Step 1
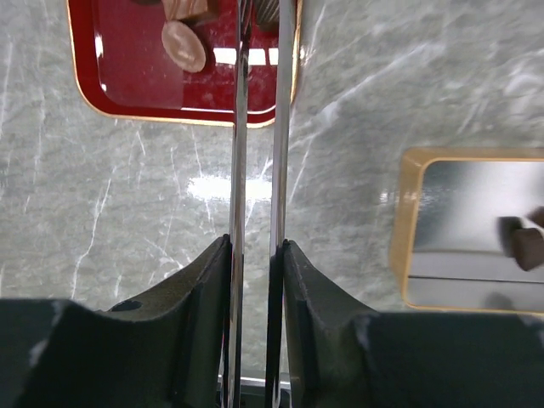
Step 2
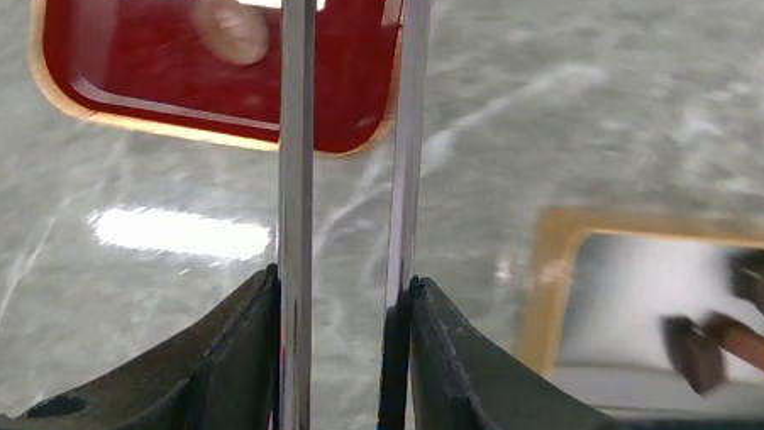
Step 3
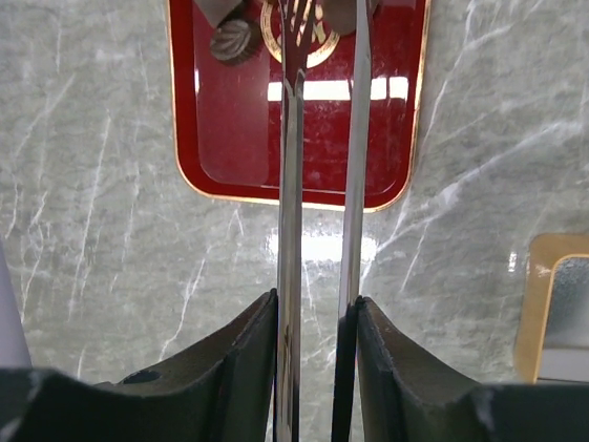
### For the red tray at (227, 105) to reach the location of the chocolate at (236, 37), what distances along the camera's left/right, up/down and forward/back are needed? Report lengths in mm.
13 mm to the right, 35 mm up, 28 mm back

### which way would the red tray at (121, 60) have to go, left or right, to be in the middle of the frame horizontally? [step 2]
right

